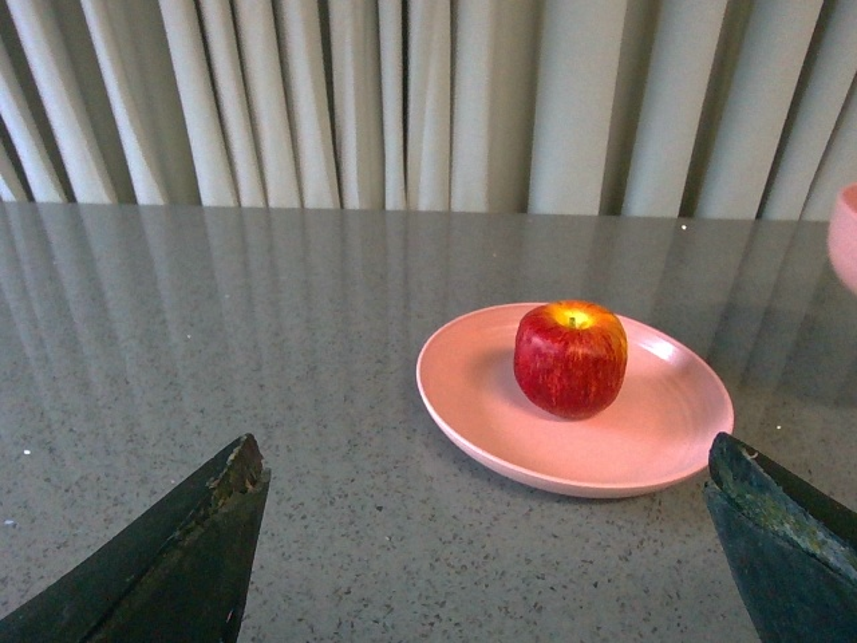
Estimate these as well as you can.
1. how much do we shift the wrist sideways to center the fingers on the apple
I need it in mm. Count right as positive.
+73
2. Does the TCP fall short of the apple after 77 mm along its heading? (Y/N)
Y
